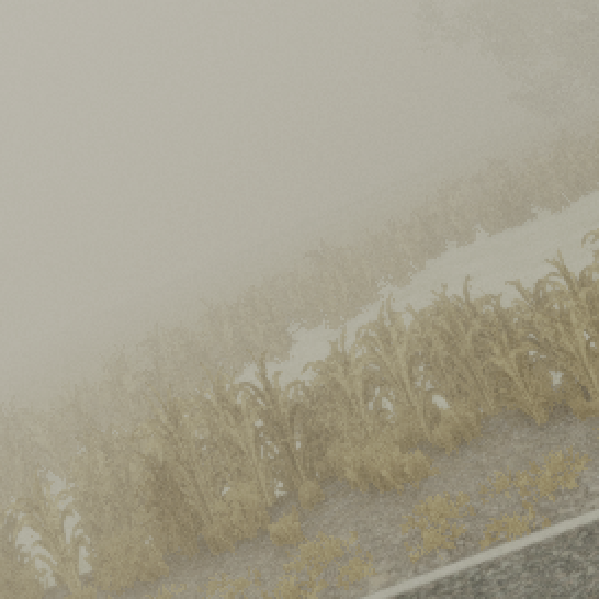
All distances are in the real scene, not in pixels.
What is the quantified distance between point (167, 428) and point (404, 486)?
322cm

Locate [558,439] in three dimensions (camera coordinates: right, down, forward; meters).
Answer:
(2.74, 1.42, 7.83)

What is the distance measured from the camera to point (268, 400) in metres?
9.96

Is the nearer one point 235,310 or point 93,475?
point 93,475

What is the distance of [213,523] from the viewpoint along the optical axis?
8.97 m

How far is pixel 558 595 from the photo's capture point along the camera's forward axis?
537 centimetres

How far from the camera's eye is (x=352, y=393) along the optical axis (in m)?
10.1

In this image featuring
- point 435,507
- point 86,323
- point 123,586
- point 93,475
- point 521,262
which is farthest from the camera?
point 86,323

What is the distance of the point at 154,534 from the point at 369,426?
311 cm

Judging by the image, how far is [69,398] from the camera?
18.7m

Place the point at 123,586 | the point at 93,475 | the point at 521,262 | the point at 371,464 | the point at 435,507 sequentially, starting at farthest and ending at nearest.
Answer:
the point at 521,262
the point at 93,475
the point at 123,586
the point at 371,464
the point at 435,507

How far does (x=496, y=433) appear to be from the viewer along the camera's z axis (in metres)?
8.62

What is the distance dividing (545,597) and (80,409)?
13.3m

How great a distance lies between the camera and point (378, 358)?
10.1 m

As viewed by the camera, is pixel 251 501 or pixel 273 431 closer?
pixel 251 501

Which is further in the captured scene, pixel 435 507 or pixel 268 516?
pixel 268 516

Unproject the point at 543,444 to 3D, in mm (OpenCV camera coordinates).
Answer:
(2600, 1472, 7894)

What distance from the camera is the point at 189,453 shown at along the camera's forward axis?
977 centimetres

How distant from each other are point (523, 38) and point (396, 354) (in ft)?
97.9

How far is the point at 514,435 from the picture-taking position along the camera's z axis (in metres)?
8.38

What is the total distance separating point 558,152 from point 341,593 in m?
17.7

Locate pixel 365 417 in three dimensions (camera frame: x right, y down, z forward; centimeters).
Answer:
(89, 152, 997)
